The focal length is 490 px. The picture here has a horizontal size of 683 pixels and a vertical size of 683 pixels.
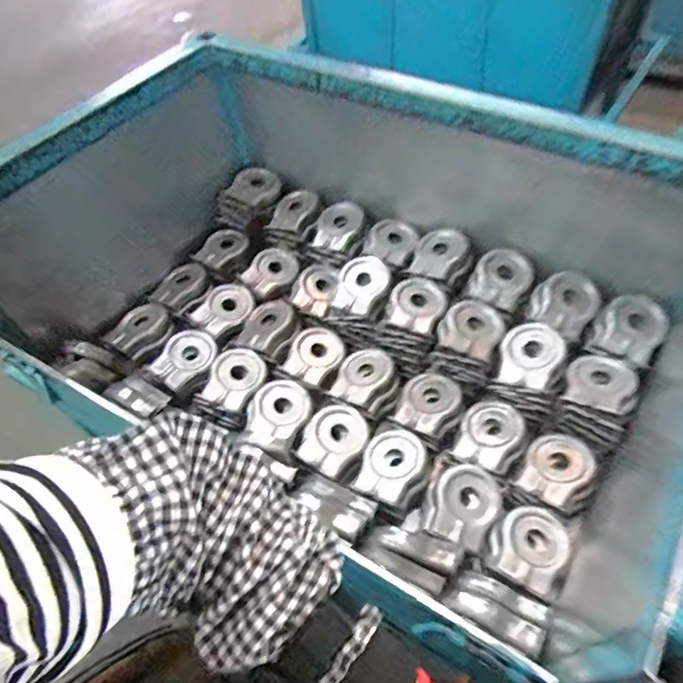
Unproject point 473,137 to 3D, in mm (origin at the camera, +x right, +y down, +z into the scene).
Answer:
(214, -322, 819)

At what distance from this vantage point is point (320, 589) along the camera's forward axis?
0.944 feet

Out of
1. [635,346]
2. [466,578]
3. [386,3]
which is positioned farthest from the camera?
[386,3]

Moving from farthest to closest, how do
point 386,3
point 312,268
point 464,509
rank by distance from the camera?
point 386,3 → point 312,268 → point 464,509

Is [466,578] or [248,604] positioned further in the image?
[466,578]

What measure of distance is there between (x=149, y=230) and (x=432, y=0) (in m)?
1.154

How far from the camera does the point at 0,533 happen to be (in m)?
0.188

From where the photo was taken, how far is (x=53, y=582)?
0.193 meters

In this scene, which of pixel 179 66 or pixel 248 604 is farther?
pixel 179 66

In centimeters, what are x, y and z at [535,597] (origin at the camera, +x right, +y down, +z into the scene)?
(24.5, 32.5, 57.8)

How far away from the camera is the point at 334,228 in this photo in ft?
3.374

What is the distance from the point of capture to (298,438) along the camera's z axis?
79.5 centimetres

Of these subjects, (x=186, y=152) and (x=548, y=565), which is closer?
(x=548, y=565)

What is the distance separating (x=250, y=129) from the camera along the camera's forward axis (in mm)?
1090

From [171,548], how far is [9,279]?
0.839 m

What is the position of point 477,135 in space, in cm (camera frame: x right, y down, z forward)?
(21.9, -32.3, 81.3)

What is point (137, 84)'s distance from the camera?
34.82 inches

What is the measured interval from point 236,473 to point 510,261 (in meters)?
0.708

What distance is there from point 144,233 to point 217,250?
5.93 inches

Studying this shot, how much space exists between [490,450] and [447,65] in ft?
4.598

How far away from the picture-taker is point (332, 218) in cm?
103.1

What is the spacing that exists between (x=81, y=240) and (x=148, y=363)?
27.4 centimetres

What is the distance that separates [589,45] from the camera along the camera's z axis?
1402 millimetres
